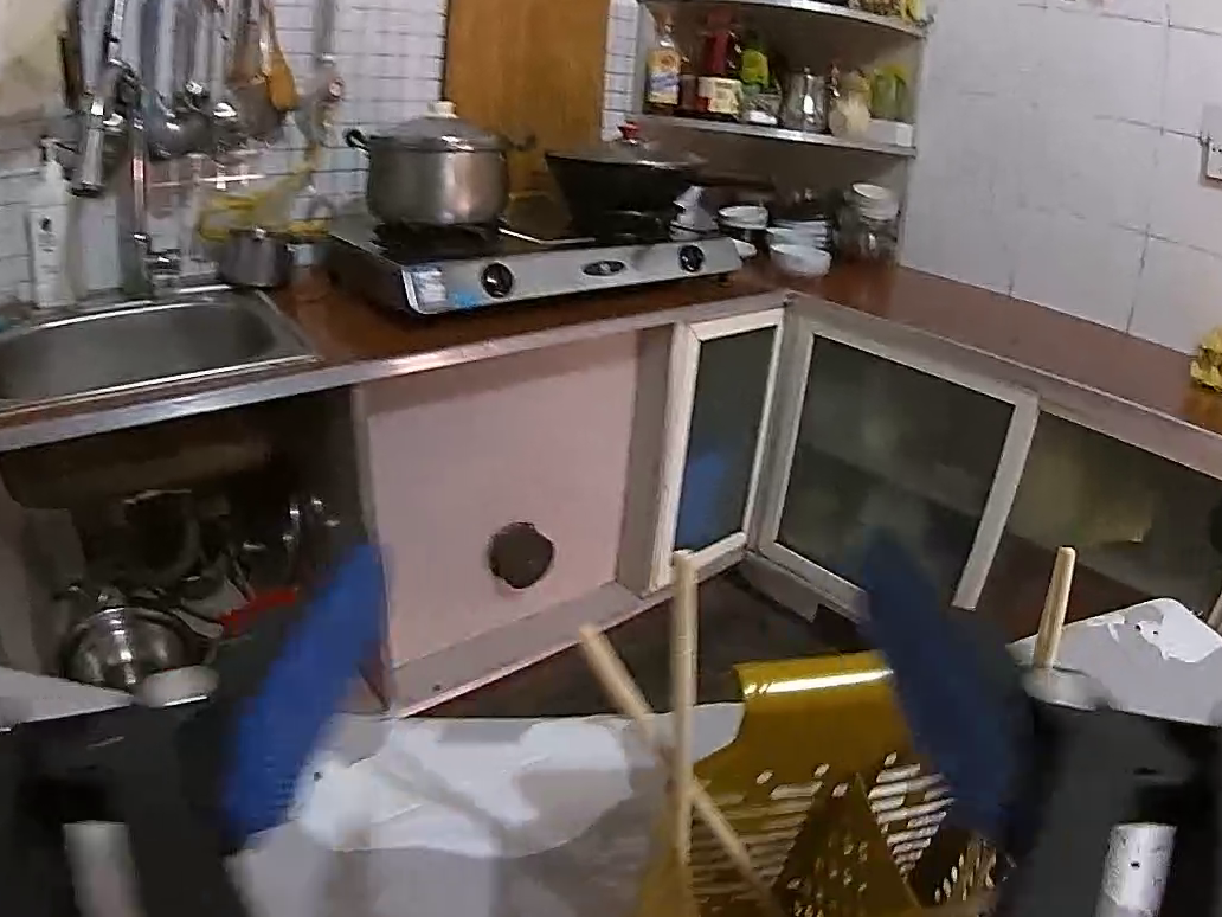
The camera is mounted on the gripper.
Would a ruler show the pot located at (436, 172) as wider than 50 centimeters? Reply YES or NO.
NO.
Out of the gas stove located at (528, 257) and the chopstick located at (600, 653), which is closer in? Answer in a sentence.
In the depth comparison of the gas stove located at (528, 257) and the chopstick located at (600, 653), the closer one is the chopstick.
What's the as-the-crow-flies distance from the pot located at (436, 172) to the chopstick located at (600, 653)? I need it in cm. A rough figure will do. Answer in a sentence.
The vector from the pot located at (436, 172) to the chopstick located at (600, 653) has a length of 101 centimeters.
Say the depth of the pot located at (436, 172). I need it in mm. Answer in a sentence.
Seen from the camera, the pot located at (436, 172) lies at a depth of 1097 millimeters.
